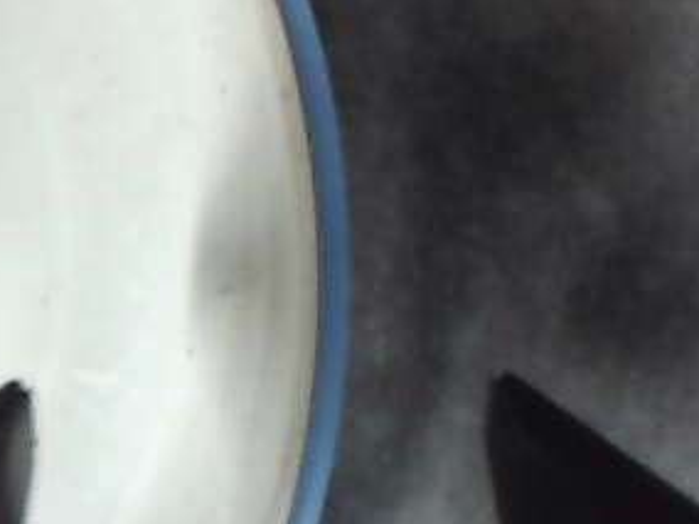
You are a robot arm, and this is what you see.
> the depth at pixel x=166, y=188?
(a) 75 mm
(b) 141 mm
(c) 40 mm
b
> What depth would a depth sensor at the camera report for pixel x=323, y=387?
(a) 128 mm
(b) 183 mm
a
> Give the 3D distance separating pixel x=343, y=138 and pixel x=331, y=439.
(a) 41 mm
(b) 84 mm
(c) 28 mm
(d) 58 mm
a
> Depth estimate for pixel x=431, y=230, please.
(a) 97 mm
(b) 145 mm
b
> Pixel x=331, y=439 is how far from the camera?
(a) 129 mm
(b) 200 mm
a
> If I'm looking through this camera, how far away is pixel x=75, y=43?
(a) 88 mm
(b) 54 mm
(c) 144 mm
c
